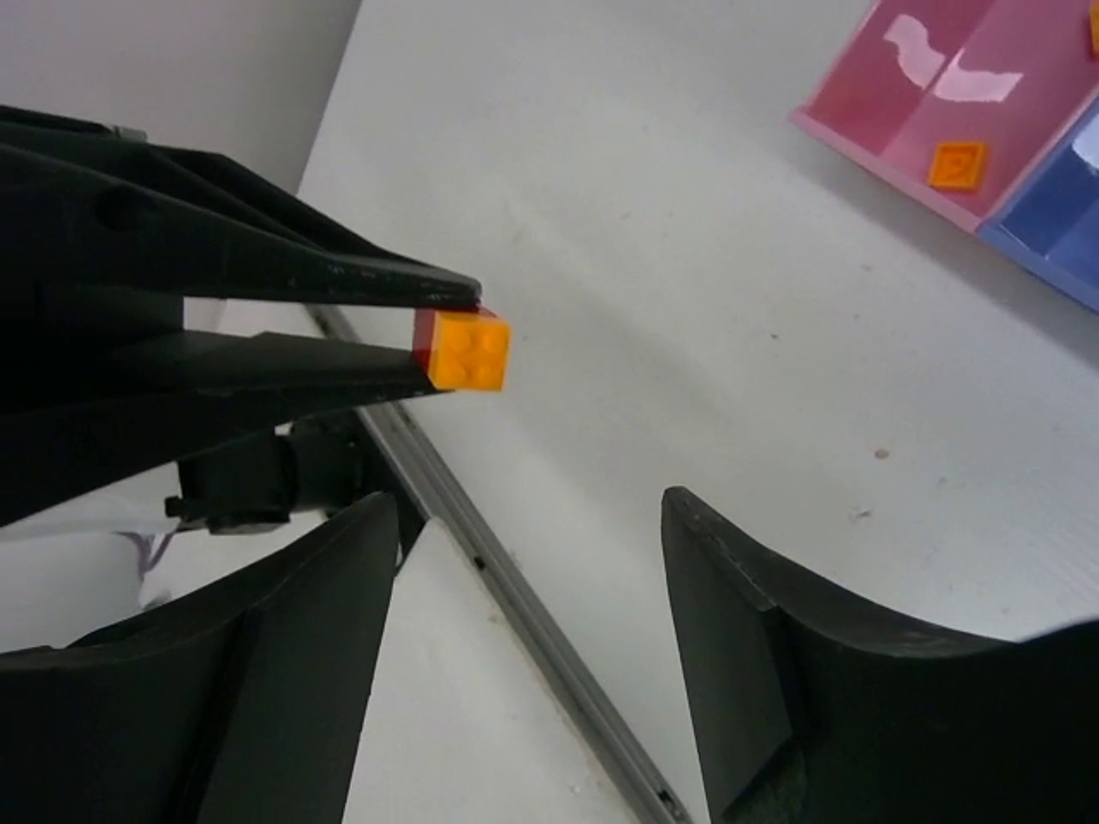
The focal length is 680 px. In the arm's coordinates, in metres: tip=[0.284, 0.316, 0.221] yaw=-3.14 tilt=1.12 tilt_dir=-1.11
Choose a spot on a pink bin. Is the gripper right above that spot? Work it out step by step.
Pink bin: pixel (998, 72)
Going straight down, the gripper lands at: (848, 479)
Error right in the image ~ 0.064 m
Error up in the image ~ 0.151 m
Image right, in the arm's axes = (cos(yaw), sin(yaw)) = (cos(-3.14), sin(-3.14)) = (-1.000, -0.002)
Image up, in the arm's axes = (-sin(yaw), cos(yaw)) = (0.002, -1.000)
Move = error right * image right + error up * image up = 0.064 * (-1.000, -0.002) + 0.151 * (0.002, -1.000) = (-0.064, -0.151) m
New position = tip + move = (0.284, 0.316) + (-0.064, -0.151) = (0.220, 0.165) m
Distance to move = sqrt((-0.064)**2 + (-0.151)**2) = 0.164 m
Lined up (within 0.02 m)? 0.164 >= 0.02, so no
